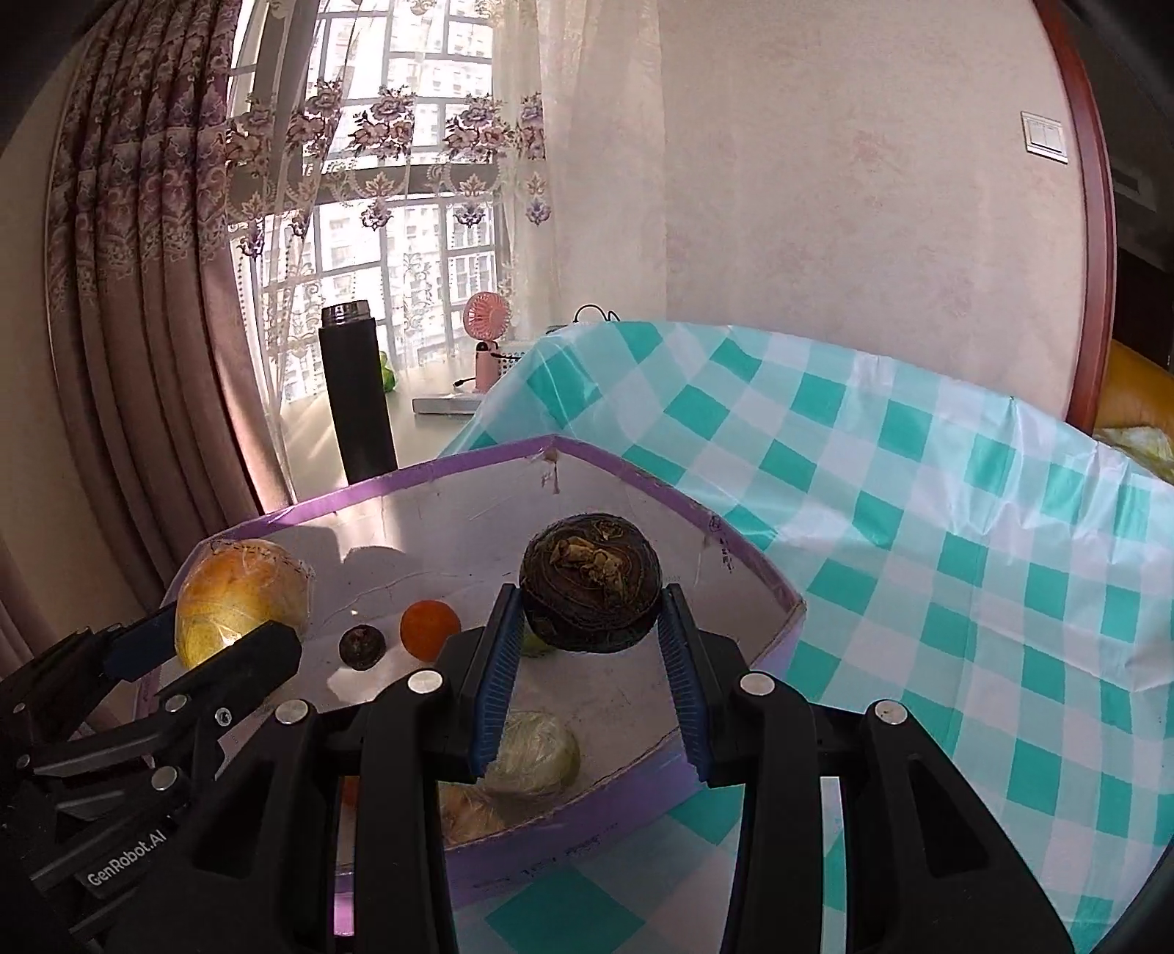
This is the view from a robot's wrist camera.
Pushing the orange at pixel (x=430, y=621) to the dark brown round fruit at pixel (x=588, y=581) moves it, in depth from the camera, closer
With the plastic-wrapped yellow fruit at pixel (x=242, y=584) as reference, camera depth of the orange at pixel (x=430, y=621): farther.
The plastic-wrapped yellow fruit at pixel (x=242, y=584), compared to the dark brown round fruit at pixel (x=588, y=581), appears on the left side in the image.
